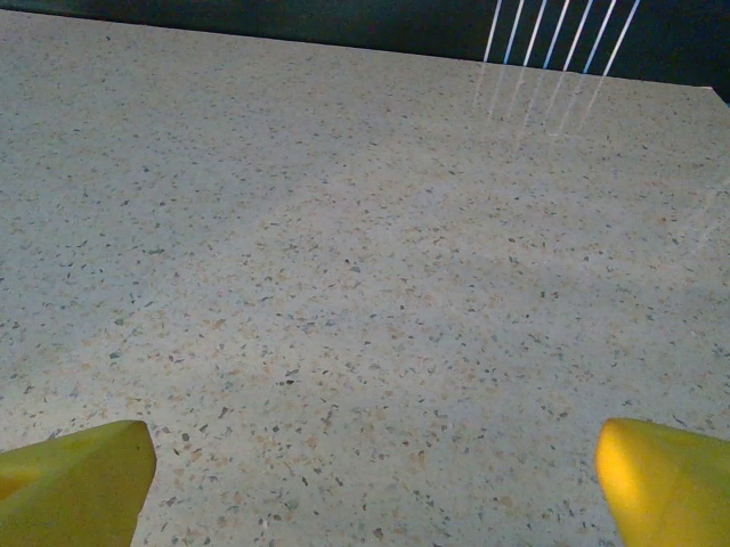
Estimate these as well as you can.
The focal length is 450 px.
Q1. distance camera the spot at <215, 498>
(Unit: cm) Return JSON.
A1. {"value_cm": 15.2}

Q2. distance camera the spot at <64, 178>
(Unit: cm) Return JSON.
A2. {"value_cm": 26.1}

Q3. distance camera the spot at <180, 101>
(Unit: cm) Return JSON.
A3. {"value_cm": 32.8}

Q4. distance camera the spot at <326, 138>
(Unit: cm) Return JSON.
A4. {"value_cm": 30.7}

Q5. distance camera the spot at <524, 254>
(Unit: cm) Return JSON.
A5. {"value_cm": 24.3}

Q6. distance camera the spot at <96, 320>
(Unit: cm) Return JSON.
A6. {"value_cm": 19.7}

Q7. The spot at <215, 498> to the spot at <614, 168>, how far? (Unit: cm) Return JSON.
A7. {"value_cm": 31.0}

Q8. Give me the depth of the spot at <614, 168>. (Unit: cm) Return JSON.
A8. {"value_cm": 30.6}

